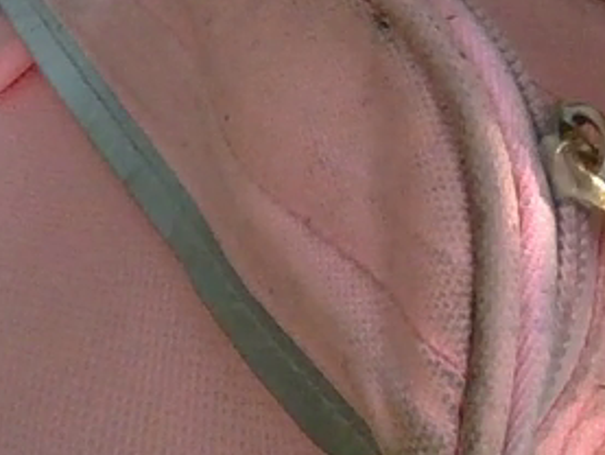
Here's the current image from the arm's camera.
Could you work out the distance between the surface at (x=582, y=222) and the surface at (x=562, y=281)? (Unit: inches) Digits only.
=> 0.3
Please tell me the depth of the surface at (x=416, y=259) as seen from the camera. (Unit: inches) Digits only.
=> 3.5
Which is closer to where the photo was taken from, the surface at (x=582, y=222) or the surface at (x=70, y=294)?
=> surface at (x=582, y=222)
